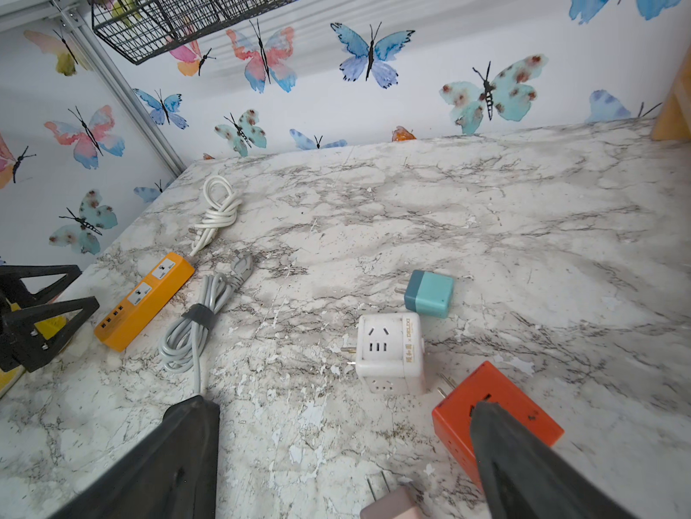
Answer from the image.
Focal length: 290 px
Operator: How far are the tips of the gripper jaws from the teal plug? Report lengths in mm. Digits only.
Robot: 246
Operator: How far are the tips of the gripper jaws from the red plug adapter at 518,405? Report lengths in mm. Digits only.
Robot: 172
Operator: How far are the tips of the gripper jaws from the white cube adapter at 389,350? Report lengths in mm. Digits only.
Robot: 171
